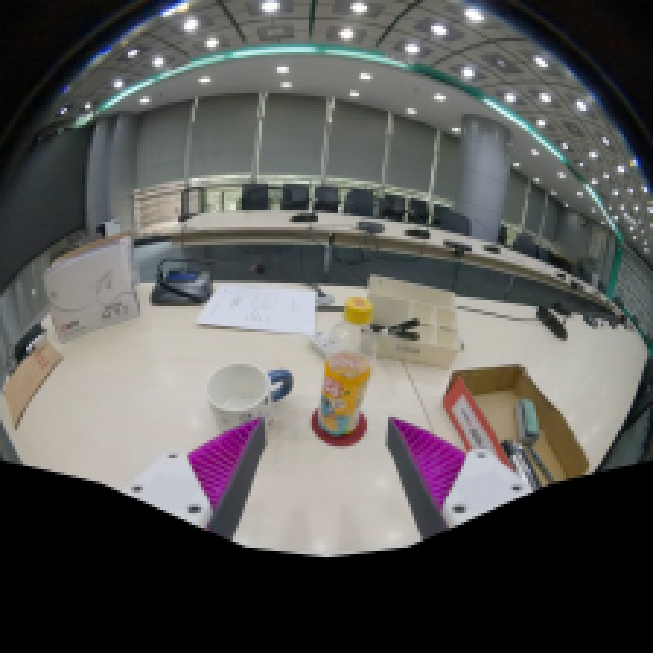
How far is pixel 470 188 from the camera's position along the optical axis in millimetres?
3310

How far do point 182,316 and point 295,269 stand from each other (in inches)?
57.97

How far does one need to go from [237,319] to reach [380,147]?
5652 mm

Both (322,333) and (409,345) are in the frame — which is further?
(322,333)

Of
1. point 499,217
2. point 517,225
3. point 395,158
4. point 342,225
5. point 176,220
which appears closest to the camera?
point 342,225

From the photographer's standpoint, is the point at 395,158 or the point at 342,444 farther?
the point at 395,158

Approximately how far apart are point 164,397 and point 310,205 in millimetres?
4987

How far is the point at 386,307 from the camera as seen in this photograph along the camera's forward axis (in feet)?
1.893

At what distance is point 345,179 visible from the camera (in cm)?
475.9

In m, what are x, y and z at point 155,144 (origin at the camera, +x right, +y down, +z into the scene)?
(-3.431, -3.643, 3.113)

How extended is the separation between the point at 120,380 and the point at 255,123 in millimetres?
5277

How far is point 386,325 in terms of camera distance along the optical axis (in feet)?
1.952

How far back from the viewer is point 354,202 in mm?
4575

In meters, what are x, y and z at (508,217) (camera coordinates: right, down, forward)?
(5.515, -3.293, 5.683)

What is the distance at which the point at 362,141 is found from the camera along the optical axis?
433.0 centimetres

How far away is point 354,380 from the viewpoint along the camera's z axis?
0.962 feet

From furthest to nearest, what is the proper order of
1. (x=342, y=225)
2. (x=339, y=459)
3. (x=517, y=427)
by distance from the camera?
(x=342, y=225) → (x=517, y=427) → (x=339, y=459)

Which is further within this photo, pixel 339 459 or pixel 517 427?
pixel 517 427

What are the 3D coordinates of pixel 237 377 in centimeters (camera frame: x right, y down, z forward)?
(-13.8, 8.0, 37.2)

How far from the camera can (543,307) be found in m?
0.839

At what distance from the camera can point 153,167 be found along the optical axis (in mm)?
3393

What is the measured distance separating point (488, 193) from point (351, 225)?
316.3 cm

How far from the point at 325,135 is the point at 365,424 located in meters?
5.487
